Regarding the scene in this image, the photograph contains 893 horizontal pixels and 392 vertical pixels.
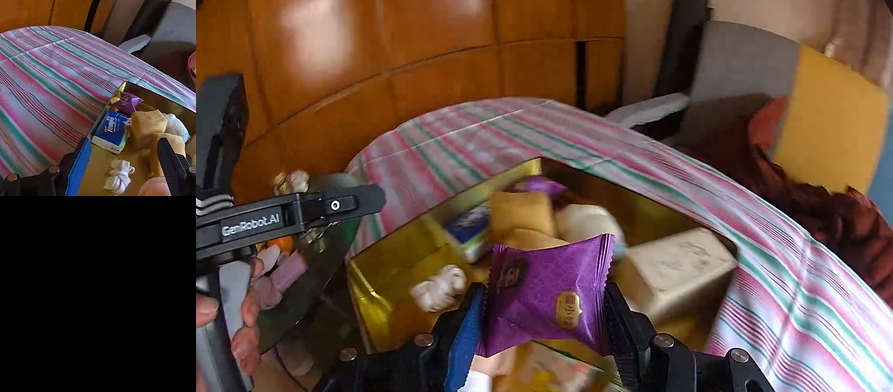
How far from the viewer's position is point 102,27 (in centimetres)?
128.6

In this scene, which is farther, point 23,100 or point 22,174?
point 23,100

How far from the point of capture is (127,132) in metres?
0.247

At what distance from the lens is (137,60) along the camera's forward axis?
540mm

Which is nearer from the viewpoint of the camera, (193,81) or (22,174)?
(22,174)

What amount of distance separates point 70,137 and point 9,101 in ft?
0.476

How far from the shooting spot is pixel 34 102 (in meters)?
0.282

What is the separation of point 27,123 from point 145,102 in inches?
10.34

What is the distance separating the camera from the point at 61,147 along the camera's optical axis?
0.230 metres

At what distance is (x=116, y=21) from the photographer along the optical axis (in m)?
1.285

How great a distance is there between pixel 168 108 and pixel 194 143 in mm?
110

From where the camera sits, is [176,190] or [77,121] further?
[77,121]

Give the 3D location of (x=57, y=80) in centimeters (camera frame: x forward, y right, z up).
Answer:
(34.3, -9.7, 4.1)

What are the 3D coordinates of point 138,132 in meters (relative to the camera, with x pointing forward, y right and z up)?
(0.231, 0.065, -0.056)

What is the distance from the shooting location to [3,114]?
0.239m

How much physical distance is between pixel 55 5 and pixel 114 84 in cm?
64.5

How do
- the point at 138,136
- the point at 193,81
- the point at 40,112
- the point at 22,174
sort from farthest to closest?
the point at 193,81
the point at 40,112
the point at 138,136
the point at 22,174

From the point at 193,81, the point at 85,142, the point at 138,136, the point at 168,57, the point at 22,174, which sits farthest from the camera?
the point at 168,57

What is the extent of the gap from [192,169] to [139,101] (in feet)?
0.843

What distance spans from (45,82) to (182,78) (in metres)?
0.673

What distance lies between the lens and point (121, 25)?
1.279 m

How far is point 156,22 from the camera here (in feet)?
3.115

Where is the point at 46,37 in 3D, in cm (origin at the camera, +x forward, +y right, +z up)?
(51.4, -20.3, 22.6)
